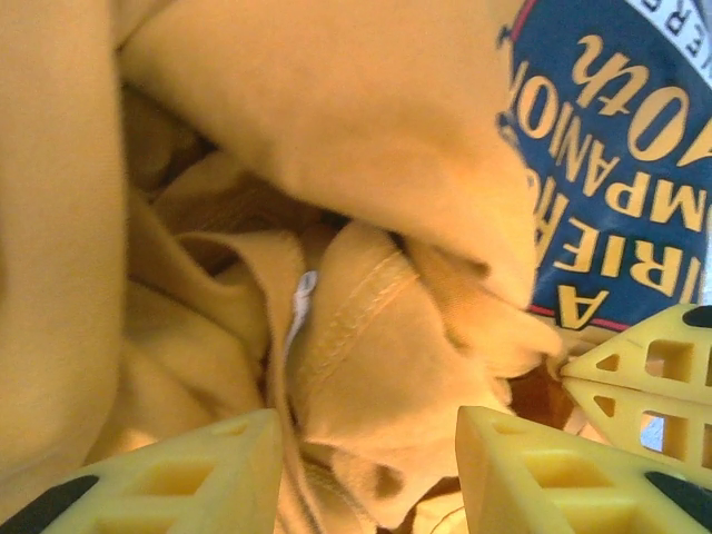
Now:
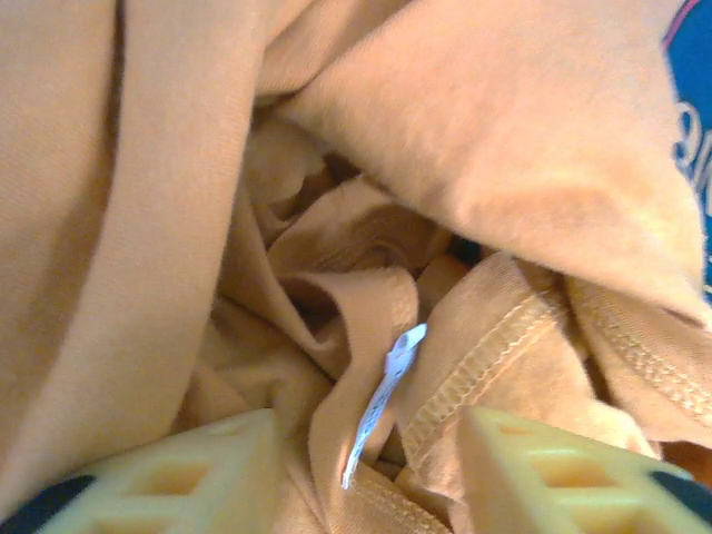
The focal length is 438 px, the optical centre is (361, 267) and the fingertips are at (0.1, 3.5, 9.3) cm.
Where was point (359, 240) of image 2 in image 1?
[238, 209]
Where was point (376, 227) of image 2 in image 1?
[251, 198]
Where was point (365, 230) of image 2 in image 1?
[241, 200]
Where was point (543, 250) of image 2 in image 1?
[368, 205]
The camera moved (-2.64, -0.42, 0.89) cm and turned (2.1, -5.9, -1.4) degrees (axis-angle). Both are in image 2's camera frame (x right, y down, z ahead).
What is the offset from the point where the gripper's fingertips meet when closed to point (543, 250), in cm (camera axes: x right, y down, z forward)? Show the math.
Match in image 1: (368, 205)
Lens distortion: small
Without the rotation = (368, 205) rotated by (-2.1, 5.9, 1.4) degrees = (415, 222)
Parallax in x = 415 - 543 = -128 px
Pixels from centre = 415 - 361 = 54 px
Depth = (focal length · move right - pixels from centre · move ahead) / parallax = (438 · (-2.64) - 54 · 0.89) / (-128) = (-1156.32 - 48.06) / (-128) = -1204.38 / (-128) = 9.4 cm
Right of the camera = (x - centre x) · depth / focal length = (543 - 361) · 9.4 / 438 = 3.9 cm
Down from the camera = (y - centre y) · depth / focal length = (250 - 267) · 9.4 / 438 = -0.4 cm
From the fingertips = (right, down, depth) - fingertips = (3.9, -0.4, 9.4) - (0.1, 3.5, 9.3) = (3.8, -3.9, 0.1) cm
Between the fingers? no
